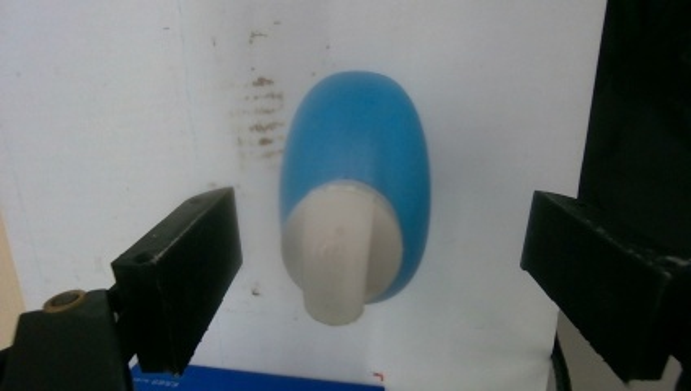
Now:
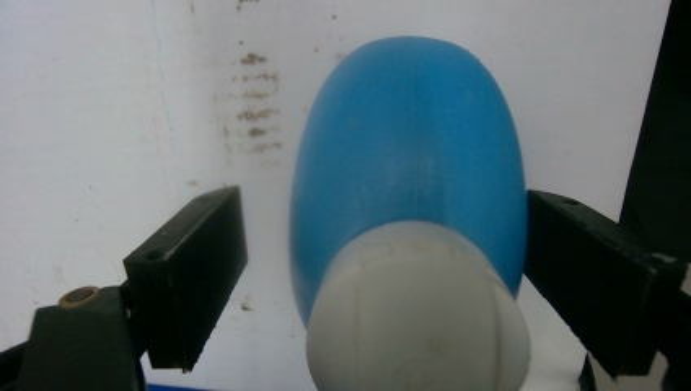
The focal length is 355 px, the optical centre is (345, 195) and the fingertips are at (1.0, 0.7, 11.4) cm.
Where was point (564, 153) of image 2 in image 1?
[523, 156]
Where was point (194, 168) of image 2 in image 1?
[214, 172]
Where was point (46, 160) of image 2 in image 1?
[91, 167]
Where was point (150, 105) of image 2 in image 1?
[178, 120]
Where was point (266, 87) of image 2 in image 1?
[273, 104]
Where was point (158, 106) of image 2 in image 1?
[185, 121]
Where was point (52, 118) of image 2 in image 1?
[99, 132]
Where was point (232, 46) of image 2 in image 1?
[245, 72]
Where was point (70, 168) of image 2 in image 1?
[111, 173]
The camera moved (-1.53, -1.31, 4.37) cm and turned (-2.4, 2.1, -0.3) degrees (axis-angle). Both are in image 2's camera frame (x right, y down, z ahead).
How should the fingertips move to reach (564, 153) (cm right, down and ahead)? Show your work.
Same point in image 1: (523, 156)
Lens distortion: small
Corrected for the turn = (523, 156) rotated by (2.4, -2.1, 0.3) degrees = (508, 143)
Disparity in x = 508 - 564 = -56 px
Pixels from centre = 508 - 345 = 163 px
Depth = (focal length × move right - pixels from centre × move ahead) / disparity = (355 × (-1.53) - 163 × 4.37) / (-56) = (-543.15 - 712.31) / (-56) = -1255.46 / (-56) = 22.4 cm
Right of the camera = (x - centre x) × depth / focal length = (564 - 345) × 22.4 / 355 = 13.8 cm
Down from the camera = (y - centre y) × depth / focal length = (153 - 195) × 22.4 / 355 = -2.7 cm
From the fingertips = (right, down, depth) - fingertips = (13.8, -2.7, 22.4) - (1.0, 0.7, 11.4) = (12.8, -3.4, 11.0) cm
Between the fingers? no
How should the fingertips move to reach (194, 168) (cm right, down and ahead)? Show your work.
Same point in image 1: (214, 172)
Lens distortion: small
Corrected for the turn = (214, 172) rotated by (2.4, -2.1, 0.3) degrees = (199, 156)
Disparity in y = 156 - 168 = -12 px
Pixels from centre = 156 - 195 = -39 px
Depth = (focal length × move down - pixels from centre × move ahead) / disparity = (355 × (-1.31) - (-39) × 4.37) / (-12) = (-465.05 - (-170.43)) / (-12) = -294.62 / (-12) = 24.6 cm
Right of the camera = (x - centre x) × depth / focal length = (194 - 345) × 24.6 / 355 = -10.5 cm
Down from the camera = (y - centre y) × depth / focal length = (168 - 195) × 24.6 / 355 = -1.9 cm
From the fingertips = (right, down, depth) - fingertips = (-10.5, -1.9, 24.6) - (1.0, 0.7, 11.4) = (-11.5, -2.6, 13.2) cm
Between the fingers? no
